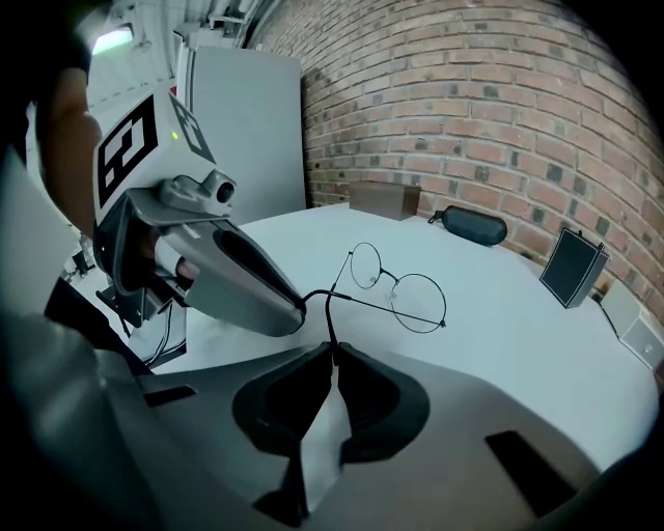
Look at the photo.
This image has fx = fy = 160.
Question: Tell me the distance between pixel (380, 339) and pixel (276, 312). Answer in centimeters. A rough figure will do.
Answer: ~10 cm

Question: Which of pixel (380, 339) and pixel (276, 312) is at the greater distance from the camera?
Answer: Pixel (380, 339) is the farther one.

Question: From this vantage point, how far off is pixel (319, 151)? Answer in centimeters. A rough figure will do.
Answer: Looks like 70 cm.

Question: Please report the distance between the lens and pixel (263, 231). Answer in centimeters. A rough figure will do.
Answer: Looks like 37 cm.

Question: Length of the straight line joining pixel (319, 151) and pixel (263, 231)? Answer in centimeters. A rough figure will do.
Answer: Roughly 60 cm.

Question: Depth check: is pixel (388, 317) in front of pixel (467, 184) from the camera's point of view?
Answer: Yep

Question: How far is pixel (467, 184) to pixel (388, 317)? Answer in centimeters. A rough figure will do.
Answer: Around 45 cm.

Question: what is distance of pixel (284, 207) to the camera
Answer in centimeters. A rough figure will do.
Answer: Depth: 76 cm.

